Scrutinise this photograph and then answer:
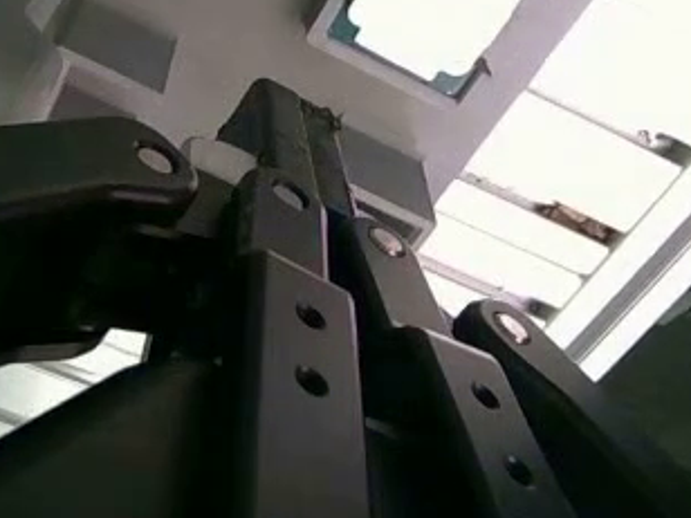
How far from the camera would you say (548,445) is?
0.362 ft

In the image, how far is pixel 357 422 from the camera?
3.27 inches

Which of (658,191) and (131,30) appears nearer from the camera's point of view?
(131,30)

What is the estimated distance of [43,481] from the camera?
0.07 meters

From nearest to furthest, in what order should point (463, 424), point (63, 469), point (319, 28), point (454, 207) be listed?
point (63, 469) < point (463, 424) < point (319, 28) < point (454, 207)

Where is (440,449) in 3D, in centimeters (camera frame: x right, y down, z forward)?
(0.9, 1.8, 9.1)

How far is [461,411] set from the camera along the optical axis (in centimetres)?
9.2

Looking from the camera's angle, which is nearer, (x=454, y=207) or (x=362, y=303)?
(x=362, y=303)

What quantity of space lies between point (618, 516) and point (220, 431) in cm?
4.9

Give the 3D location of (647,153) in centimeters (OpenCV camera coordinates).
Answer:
(10.4, -3.7, 32.3)

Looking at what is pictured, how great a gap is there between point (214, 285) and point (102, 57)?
6.25 inches

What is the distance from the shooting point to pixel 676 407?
159.4cm

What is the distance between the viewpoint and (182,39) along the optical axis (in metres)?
0.28

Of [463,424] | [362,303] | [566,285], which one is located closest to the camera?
[463,424]

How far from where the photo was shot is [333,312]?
3.84 inches

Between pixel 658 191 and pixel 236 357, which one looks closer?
pixel 236 357

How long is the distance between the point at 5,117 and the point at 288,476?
0.309 ft

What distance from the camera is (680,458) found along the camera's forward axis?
5.504ft

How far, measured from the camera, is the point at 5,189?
8.9 centimetres

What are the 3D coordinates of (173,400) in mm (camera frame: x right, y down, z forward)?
(-16, 13, 83)

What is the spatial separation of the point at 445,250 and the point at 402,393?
0.800 ft

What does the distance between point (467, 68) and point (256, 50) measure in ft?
0.22

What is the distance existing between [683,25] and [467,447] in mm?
247
